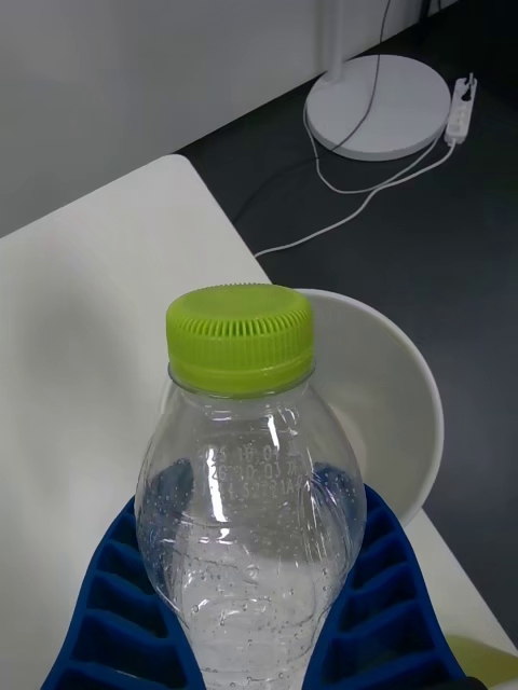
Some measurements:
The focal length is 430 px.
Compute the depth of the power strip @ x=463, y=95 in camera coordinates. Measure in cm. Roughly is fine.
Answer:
Its depth is about 166cm.
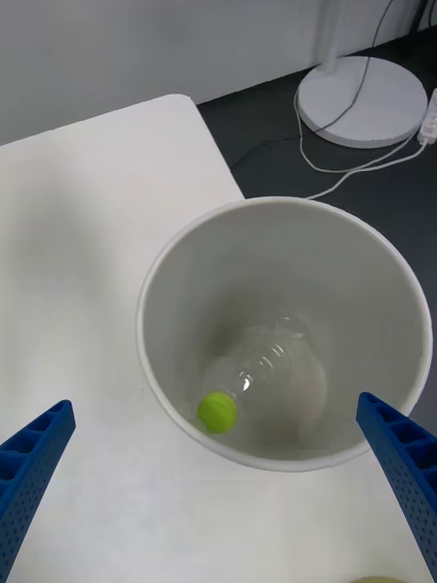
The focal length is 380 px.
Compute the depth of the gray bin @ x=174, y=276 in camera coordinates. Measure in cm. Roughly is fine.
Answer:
Its depth is about 32cm.
